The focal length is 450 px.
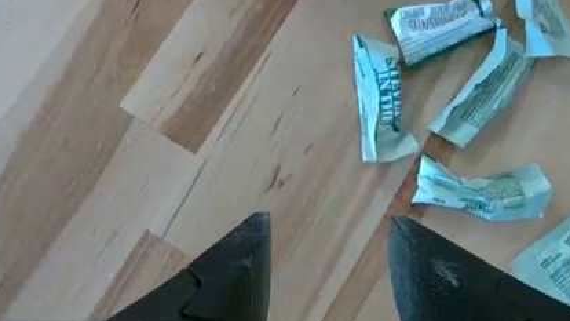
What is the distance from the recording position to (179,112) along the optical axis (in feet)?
0.70

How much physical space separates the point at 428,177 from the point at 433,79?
49 mm

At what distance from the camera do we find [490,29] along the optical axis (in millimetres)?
213

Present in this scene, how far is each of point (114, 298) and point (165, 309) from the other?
152 millimetres

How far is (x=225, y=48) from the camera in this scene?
217 millimetres

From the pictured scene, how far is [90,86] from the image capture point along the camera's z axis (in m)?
0.21

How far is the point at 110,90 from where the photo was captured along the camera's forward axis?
0.21 metres

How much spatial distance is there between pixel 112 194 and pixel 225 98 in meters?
0.07

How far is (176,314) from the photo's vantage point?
0.06 metres

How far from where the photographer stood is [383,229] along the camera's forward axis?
20.1 cm

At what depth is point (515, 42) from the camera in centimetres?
20.8

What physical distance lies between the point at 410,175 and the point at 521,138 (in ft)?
0.18

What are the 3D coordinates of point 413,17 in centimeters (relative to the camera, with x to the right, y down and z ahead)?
(6.0, -6.7, 20.7)

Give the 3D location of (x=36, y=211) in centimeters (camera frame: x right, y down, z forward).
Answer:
(-11.4, 2.3, 20.5)

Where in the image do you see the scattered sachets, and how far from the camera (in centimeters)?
(488, 92), 20.5 centimeters
